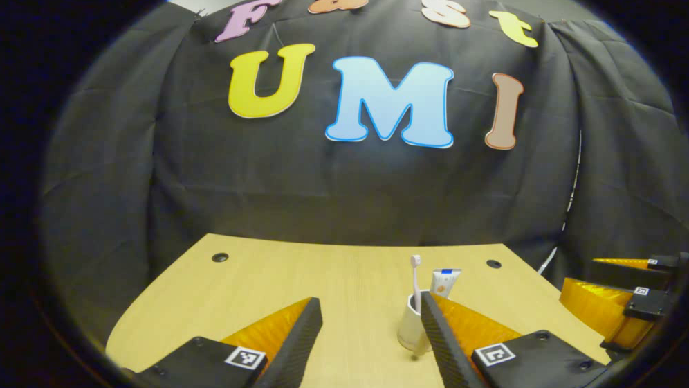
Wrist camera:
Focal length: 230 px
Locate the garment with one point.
I don't see any garment in this image.
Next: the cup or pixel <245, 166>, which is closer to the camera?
The cup is nearer the lens.
